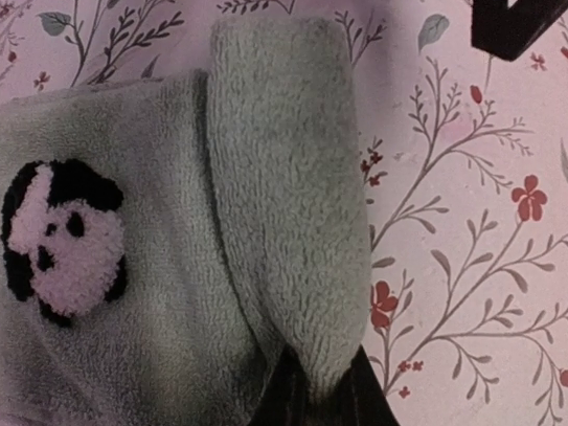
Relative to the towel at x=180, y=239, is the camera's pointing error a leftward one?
no

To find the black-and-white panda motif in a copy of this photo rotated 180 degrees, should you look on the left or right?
right

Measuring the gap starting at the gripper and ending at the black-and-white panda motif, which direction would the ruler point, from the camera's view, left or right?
left

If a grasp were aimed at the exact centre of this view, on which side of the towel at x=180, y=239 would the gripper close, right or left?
right

